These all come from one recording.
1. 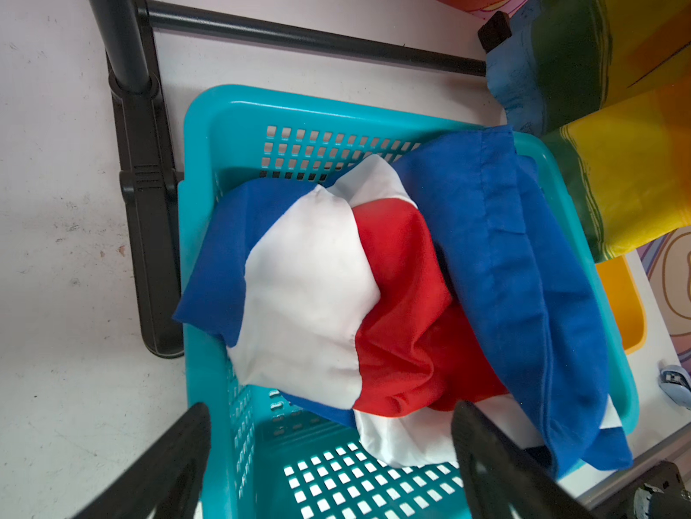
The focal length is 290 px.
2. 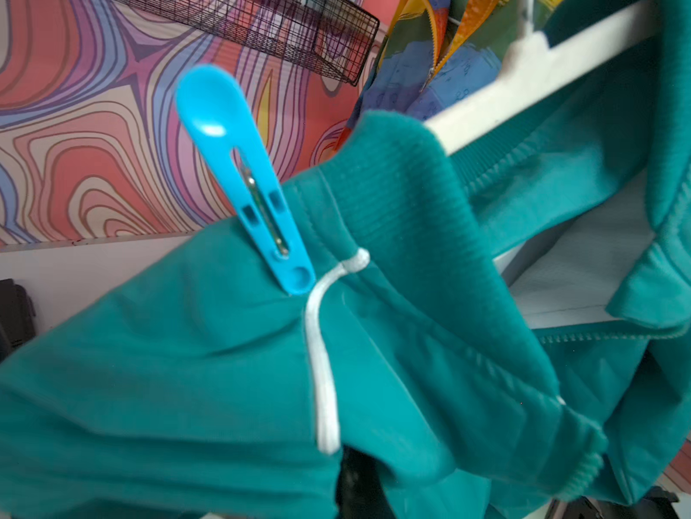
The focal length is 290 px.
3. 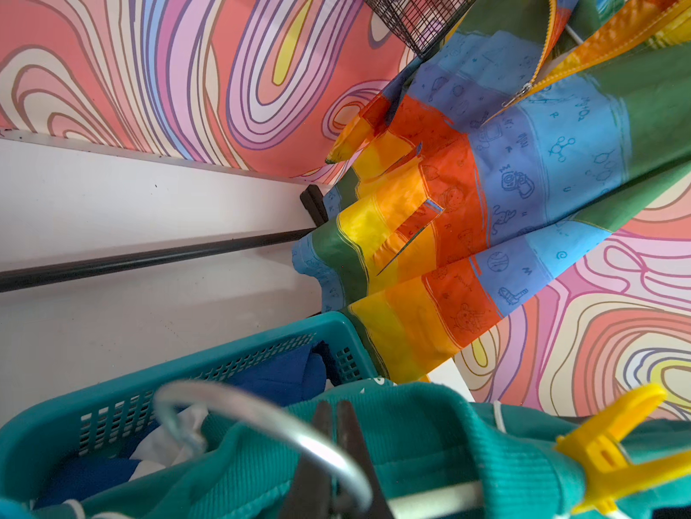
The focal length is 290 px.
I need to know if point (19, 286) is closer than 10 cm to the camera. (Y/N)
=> N
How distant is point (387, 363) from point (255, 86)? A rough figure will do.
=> 48 cm
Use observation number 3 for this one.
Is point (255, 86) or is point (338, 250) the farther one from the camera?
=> point (255, 86)
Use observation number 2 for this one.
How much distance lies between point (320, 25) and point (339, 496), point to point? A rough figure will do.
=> 67 cm
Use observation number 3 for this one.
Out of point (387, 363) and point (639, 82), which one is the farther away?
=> point (387, 363)
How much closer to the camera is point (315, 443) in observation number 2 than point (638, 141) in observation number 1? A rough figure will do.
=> 19 cm
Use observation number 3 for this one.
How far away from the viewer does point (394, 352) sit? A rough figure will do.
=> 39 cm
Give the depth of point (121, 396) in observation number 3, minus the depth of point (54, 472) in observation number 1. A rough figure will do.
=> 5 cm
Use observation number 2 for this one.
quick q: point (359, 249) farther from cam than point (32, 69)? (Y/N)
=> N
